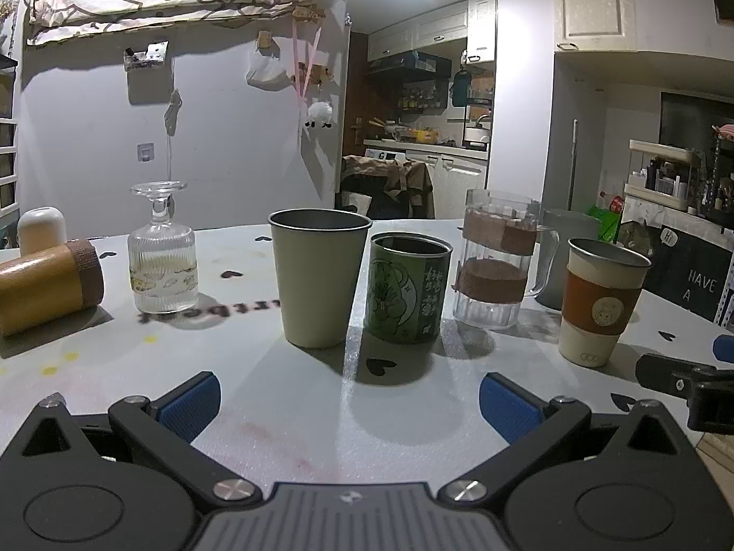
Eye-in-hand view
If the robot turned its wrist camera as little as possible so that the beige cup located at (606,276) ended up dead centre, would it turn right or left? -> right
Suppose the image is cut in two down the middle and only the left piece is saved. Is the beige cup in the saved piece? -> no
